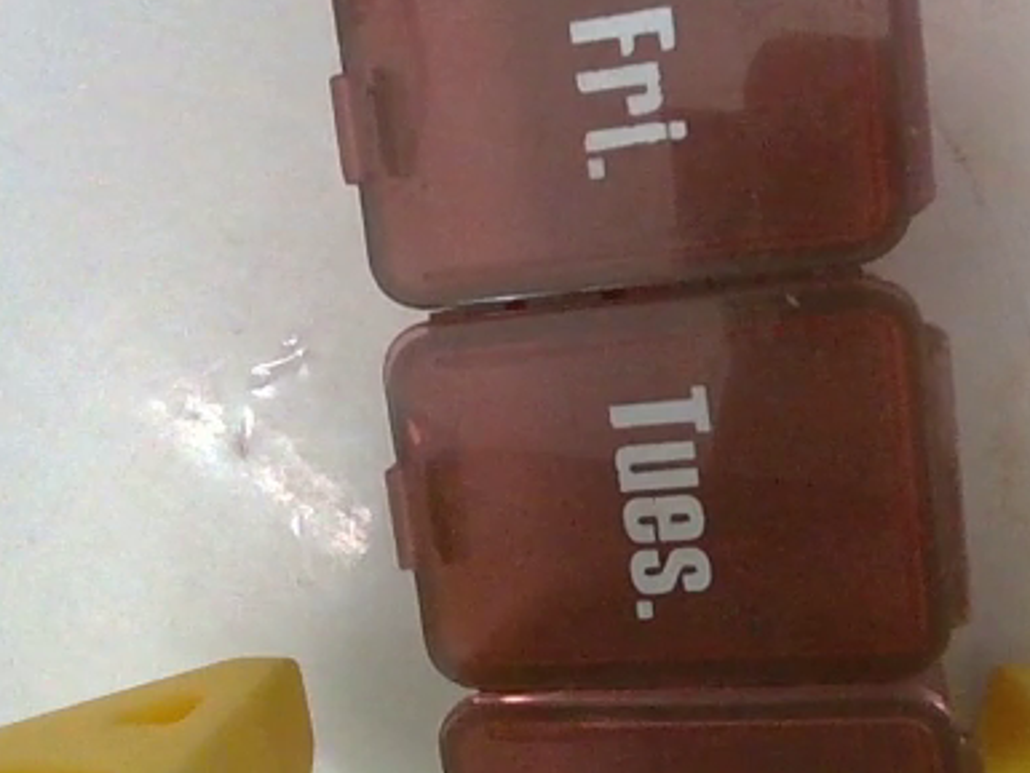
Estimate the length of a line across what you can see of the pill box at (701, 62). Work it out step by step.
Real size ≈ 4.1 cm
Edge pixels: (332, 99), (918, 41)
Size in pixels = √((918 − 332)² + (99 − 41)²) = 589 px
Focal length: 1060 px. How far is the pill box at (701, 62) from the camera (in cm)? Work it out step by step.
Depth = focal length × real size ÷ size in pixels = 1060 × 4.1 ÷ 589 = 7.4 cm
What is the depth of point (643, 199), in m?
0.07
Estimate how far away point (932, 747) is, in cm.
7.3
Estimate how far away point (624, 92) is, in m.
0.07
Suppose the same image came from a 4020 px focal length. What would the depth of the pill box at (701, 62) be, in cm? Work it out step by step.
Depth = focal length × real size ÷ size in pixels = 4020 × 4.1 ÷ 589 = 28.0 cm
